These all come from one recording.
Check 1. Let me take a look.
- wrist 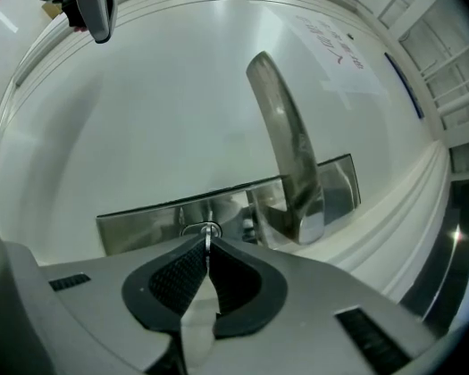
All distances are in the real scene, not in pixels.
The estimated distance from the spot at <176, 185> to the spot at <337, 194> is 189 millimetres.
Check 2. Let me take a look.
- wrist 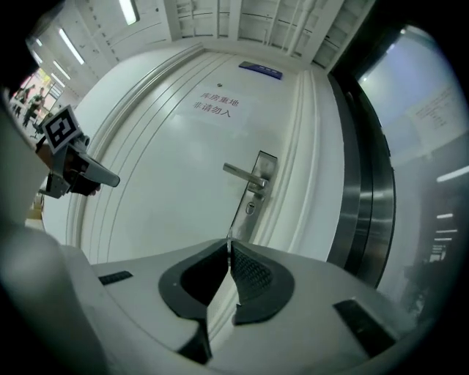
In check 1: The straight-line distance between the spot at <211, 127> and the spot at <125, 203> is 135 millimetres.
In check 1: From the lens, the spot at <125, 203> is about 127 millimetres away.
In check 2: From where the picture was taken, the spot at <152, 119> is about 399 millimetres away.
